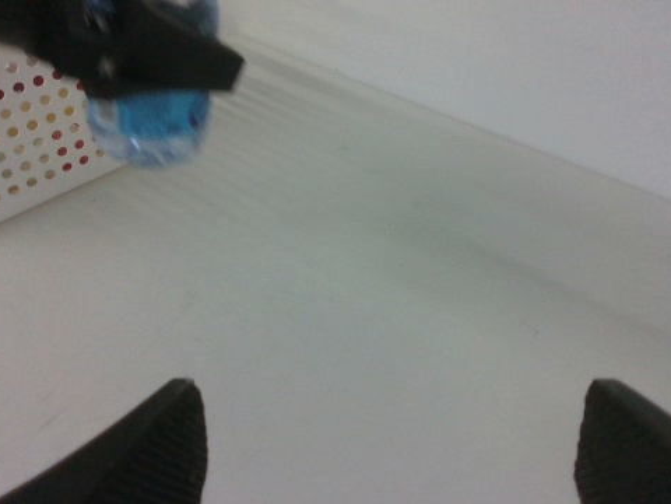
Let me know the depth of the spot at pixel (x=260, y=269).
The depth is 19.7 in.

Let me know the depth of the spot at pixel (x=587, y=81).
The depth is 21.7 in.

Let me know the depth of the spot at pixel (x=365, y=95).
The depth is 28.3 in.

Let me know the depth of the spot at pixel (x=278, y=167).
The depth is 24.0 in.

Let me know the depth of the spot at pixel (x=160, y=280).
The depth is 19.5 in.

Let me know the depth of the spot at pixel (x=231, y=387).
The depth is 16.3 in.

